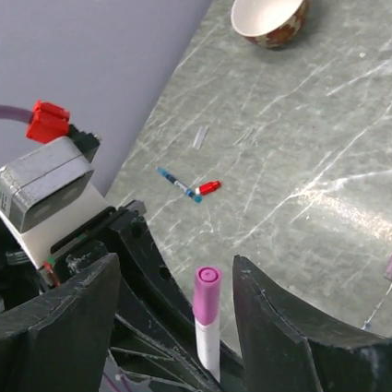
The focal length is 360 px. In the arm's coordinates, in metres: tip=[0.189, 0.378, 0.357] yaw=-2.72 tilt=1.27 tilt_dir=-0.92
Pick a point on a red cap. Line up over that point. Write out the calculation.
Red cap: pixel (207, 187)
Where the gripper would land: (201, 271)
Offset right in the picture ≈ -0.195 m
Offset up in the picture ≈ 0.195 m
Picture right, in the arm's axes = (cos(yaw), sin(yaw)) = (cos(-2.72), sin(-2.72)) = (-0.912, -0.409)
Picture up, in the arm's axes = (-sin(yaw), cos(yaw)) = (0.409, -0.912)
Move = offset right · picture right + offset up · picture up = -0.195 · (-0.912, -0.409) + 0.195 · (0.409, -0.912) = (0.258, -0.098) m
Target = tip + move = (0.189, 0.378) + (0.258, -0.098) = (0.447, 0.280) m
Distance to move = √(0.258² + (-0.098)²) = 0.276 m
Lined up before moving (within 0.02 m)? 0.276 ≥ 0.02, so no
